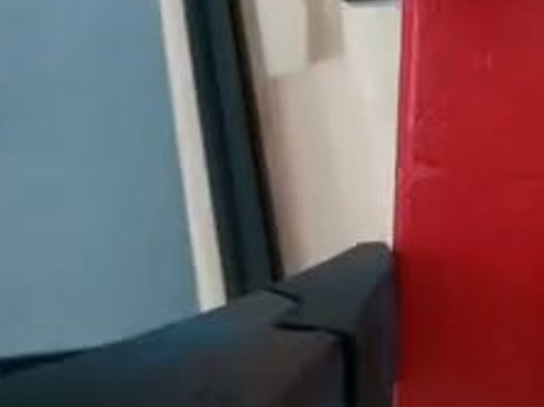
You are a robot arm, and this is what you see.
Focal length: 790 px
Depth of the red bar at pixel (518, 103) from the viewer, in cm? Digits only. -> 9.6
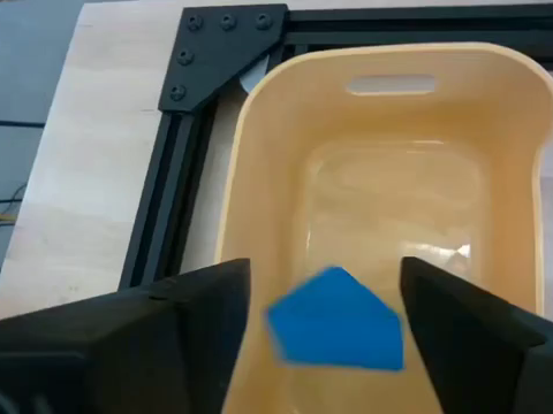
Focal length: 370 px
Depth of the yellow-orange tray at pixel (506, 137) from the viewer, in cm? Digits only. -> 13.8
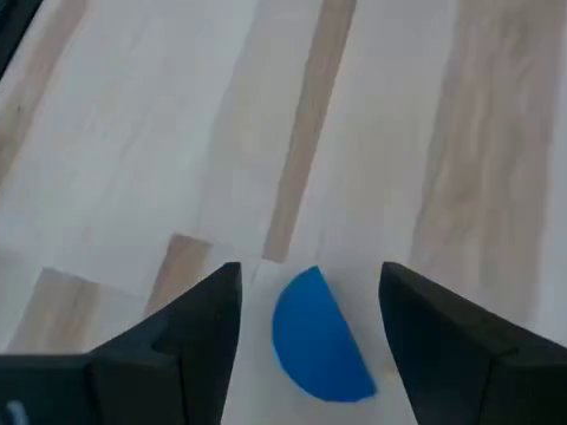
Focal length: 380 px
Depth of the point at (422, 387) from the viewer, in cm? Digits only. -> 8.1
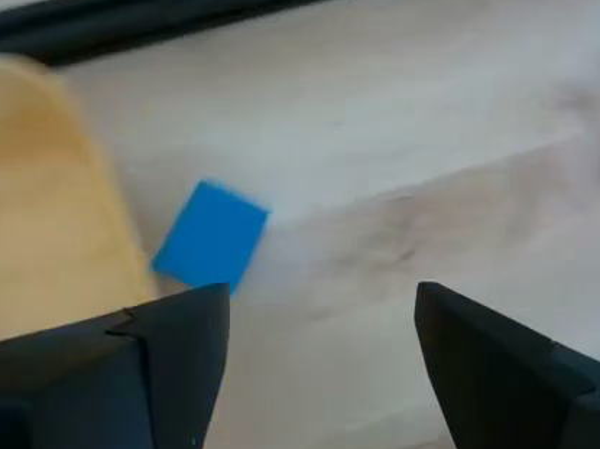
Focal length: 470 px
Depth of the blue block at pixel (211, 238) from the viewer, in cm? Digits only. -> 18.3
